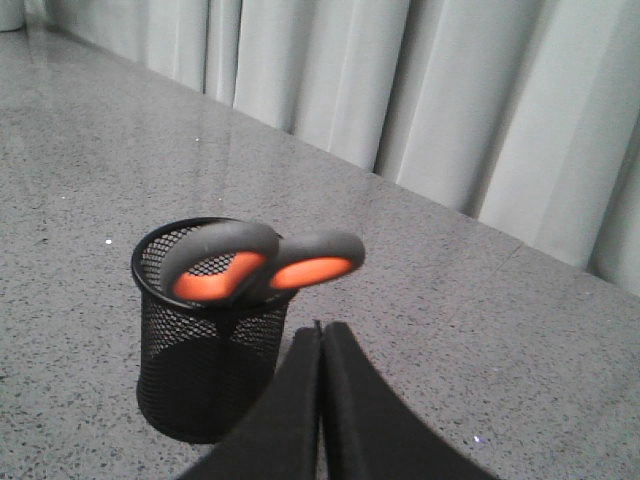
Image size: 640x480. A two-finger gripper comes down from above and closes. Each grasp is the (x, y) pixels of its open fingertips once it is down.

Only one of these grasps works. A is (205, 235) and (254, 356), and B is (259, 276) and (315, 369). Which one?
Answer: A

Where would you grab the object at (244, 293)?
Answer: [[218, 214], [292, 328]]

